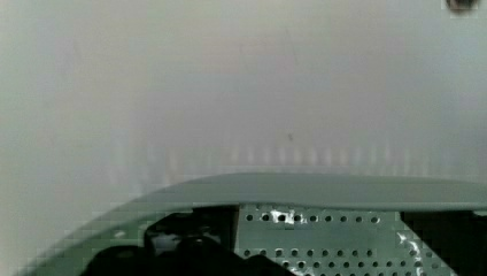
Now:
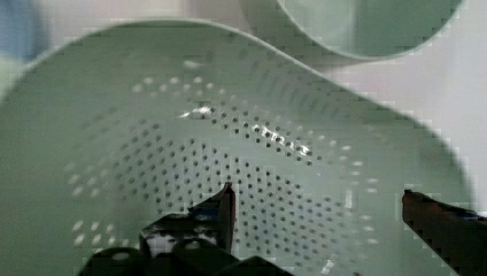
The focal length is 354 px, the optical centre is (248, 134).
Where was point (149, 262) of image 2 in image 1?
on the gripper
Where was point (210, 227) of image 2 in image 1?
on the gripper
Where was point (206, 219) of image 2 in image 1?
on the gripper
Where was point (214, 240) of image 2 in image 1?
on the gripper
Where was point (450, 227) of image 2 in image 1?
on the gripper
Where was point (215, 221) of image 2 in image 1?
on the gripper
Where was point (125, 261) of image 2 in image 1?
on the gripper
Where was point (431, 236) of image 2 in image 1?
on the gripper
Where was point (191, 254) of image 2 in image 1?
on the gripper
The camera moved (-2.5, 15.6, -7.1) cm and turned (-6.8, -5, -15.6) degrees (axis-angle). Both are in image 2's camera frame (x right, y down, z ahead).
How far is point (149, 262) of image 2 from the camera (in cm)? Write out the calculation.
Match in image 1: it moves with the camera, so can't triangulate
Depth by eye ~ 9.8 cm
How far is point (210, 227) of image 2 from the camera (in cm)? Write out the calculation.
Match in image 1: it moves with the camera, so can't triangulate
Depth by eye ~ 11.6 cm
